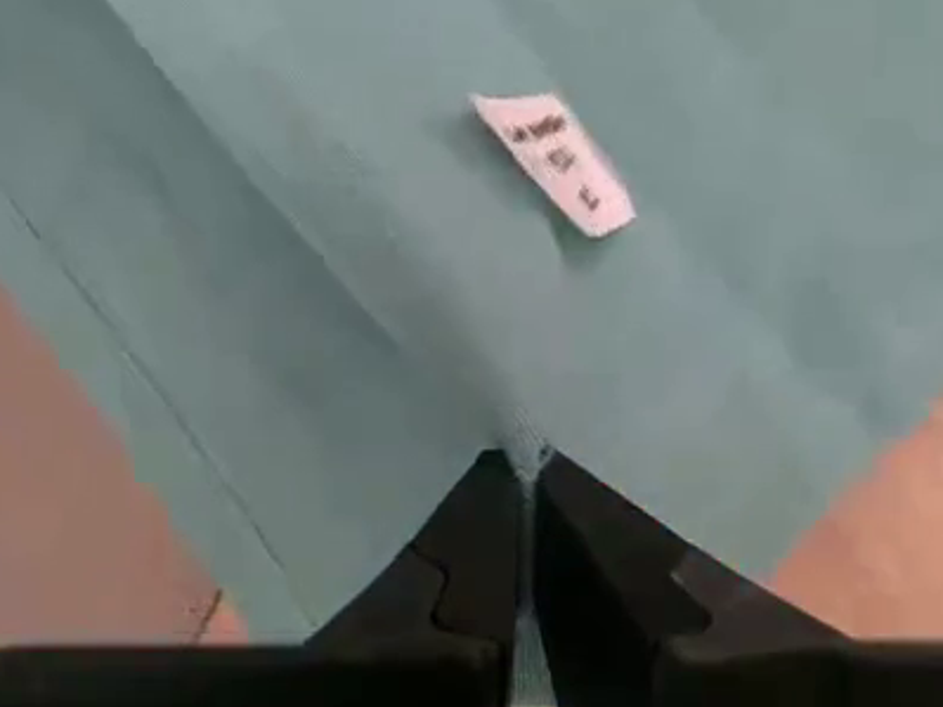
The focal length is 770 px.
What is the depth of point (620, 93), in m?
0.182
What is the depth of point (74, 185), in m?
0.183
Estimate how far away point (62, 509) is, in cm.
17.4
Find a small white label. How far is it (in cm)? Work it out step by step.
Location: (556, 164)
Opposite edges: (511, 98), (618, 227)
Size in pixels = sqrt((618 - 511)**2 + (227 - 98)**2) = 168 px
True size ~ 4.0 cm
Distance from the camera = focal length * true size / size in pixels = 770 * 4.0 / 168 = 18.3 cm
